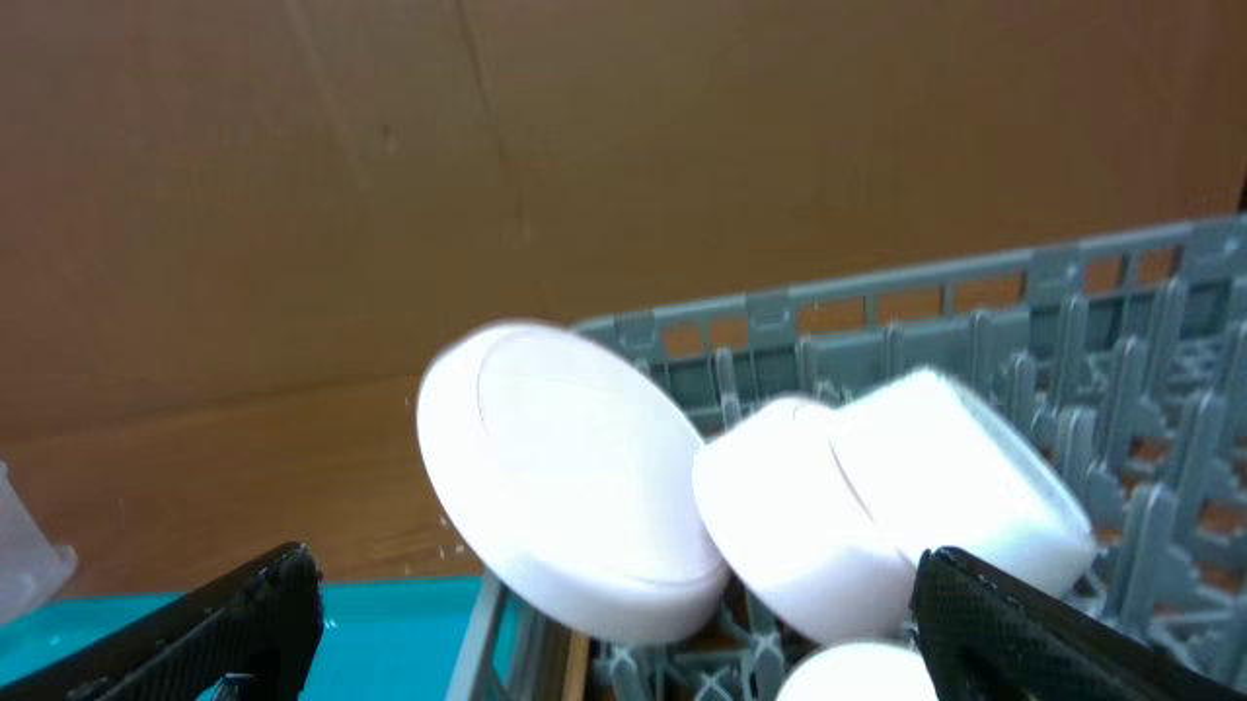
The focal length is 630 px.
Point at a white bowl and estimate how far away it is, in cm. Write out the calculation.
Location: (560, 444)
Opposite edges: (446, 350), (710, 614)
Span in the image = √((710 - 446)² + (614 - 350)²) = 373 px
True span ≈ 17.3 cm
Distance = focal length · true span / span in the image = 630 · 17.3 / 373 = 29.2 cm
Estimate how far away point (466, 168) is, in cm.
59.9
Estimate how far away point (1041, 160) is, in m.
0.573
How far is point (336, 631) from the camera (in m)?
0.389
